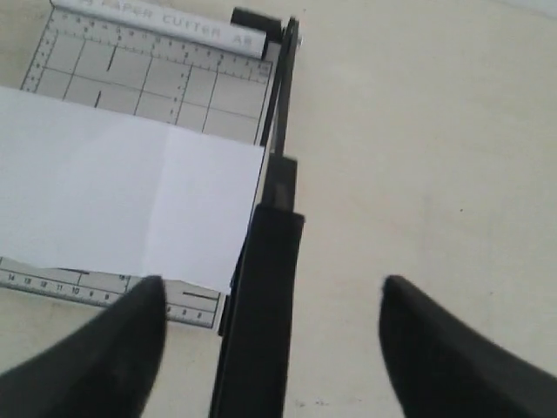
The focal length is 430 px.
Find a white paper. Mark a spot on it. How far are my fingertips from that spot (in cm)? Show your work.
Where the fingertips would meet: pixel (274, 307), depth: about 12.1 cm
White paper: pixel (107, 192), depth: about 29.4 cm
Ahead = object depth - fingertip depth = 29.4 - 12.1 = 17.3 cm
Right of the fingertips: about -11.3 cm
Down from the fingertips: about -2.9 cm
Distance = sqrt(ahead^2 + right^2 + down^2) = sqrt(17.3^2 + (-11.3)^2 + (-2.9)^2) = 20.9 cm
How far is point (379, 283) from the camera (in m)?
0.339
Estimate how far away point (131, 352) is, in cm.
9.4
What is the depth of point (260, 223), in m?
0.147
